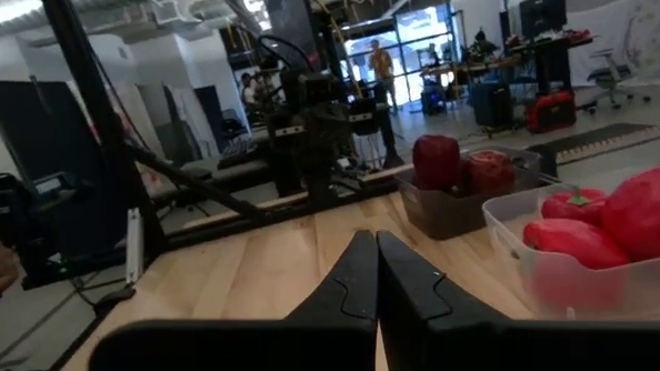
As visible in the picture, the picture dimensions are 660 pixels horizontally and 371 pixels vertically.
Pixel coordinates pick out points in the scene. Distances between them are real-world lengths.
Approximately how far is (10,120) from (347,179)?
2.87 meters

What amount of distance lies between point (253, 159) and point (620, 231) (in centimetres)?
100.5

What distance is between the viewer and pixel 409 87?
5.57 metres

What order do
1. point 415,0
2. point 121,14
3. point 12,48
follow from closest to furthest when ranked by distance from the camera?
point 12,48 < point 121,14 < point 415,0

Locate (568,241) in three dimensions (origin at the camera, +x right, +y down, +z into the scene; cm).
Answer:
(20.7, 4.9, 30.4)

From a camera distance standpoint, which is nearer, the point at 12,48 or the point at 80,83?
the point at 80,83

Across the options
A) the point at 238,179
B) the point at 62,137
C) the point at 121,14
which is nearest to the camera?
the point at 238,179

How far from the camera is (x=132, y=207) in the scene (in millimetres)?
733

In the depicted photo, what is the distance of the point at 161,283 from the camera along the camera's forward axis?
0.62 metres

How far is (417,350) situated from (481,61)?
591.6cm

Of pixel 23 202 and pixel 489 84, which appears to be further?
pixel 489 84

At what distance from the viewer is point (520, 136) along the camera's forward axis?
4.22 meters

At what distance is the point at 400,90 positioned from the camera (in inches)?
221.61

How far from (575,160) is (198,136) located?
4593mm

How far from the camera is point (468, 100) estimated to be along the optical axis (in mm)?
5536

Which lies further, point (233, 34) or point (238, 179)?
point (233, 34)

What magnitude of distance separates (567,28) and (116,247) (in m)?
5.95

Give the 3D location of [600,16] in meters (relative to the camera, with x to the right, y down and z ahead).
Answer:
(3.694, -2.316, 4.754)

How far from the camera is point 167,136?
471.3 centimetres

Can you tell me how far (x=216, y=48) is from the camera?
5411mm

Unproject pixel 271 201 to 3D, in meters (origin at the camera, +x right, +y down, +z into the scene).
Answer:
(-0.141, 0.039, 0.888)

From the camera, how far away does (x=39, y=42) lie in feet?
13.99

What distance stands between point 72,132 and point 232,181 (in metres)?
2.76
